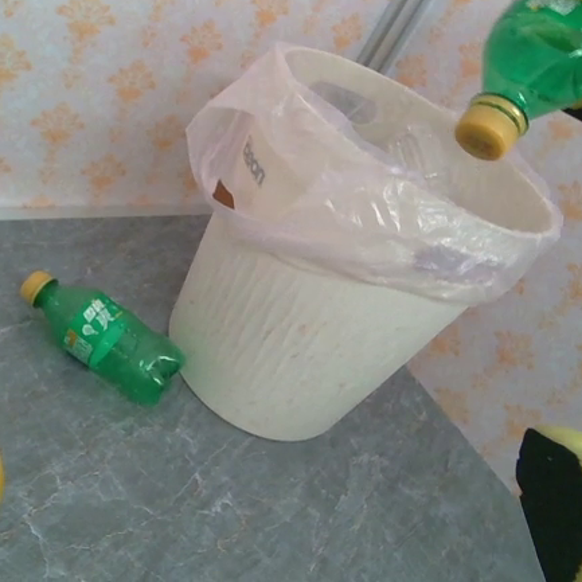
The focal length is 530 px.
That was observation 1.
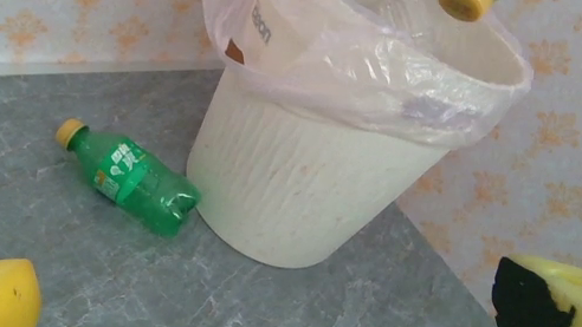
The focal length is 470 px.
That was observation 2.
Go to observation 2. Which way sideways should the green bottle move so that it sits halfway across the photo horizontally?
right

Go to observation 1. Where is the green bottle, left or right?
left

